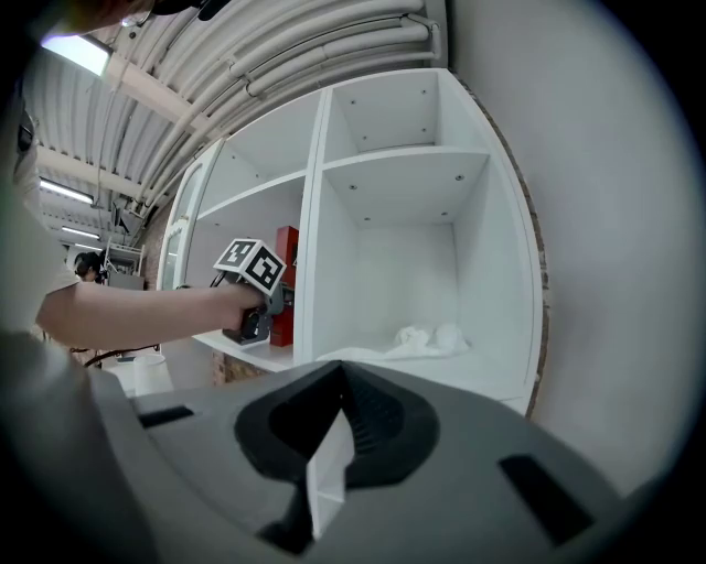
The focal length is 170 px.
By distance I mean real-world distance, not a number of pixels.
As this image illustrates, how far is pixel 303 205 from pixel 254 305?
0.167 m

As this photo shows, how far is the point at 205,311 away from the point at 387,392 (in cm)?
22.1

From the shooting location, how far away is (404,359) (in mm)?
211

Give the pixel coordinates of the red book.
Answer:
(285,274)

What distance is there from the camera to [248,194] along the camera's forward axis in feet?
0.960

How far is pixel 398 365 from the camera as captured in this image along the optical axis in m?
0.200

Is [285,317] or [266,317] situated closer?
[266,317]

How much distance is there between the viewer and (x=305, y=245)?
22.9 cm

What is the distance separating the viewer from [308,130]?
16.08 inches

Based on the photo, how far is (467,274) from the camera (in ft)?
1.009

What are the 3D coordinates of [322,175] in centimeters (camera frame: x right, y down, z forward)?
(-4.1, -16.8, 23.8)

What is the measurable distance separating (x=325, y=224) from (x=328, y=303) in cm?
12.4

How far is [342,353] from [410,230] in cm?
35.0

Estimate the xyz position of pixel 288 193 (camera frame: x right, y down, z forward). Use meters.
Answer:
(-0.119, -0.174, 0.297)

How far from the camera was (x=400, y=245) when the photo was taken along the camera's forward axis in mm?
418

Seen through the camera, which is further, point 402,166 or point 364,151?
point 364,151

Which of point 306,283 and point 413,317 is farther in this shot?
point 413,317

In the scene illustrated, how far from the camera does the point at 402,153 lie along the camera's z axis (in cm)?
19.7
